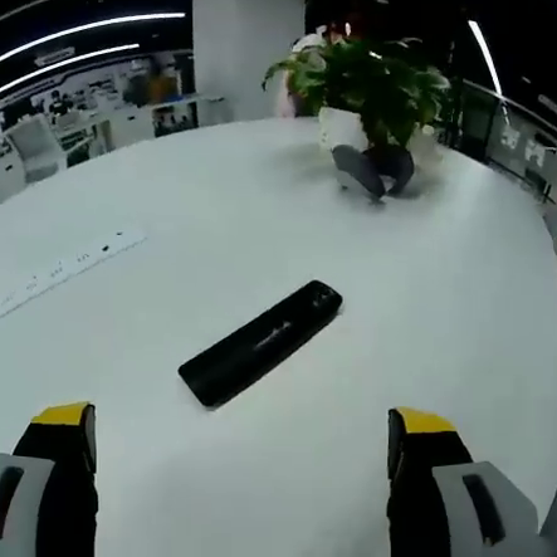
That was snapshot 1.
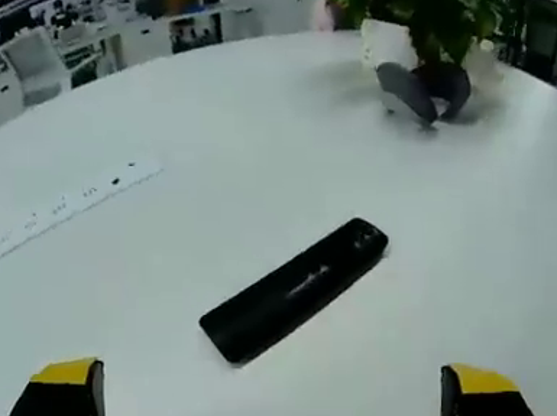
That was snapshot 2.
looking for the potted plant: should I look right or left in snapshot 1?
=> right
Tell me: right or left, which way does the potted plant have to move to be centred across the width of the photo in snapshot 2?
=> left
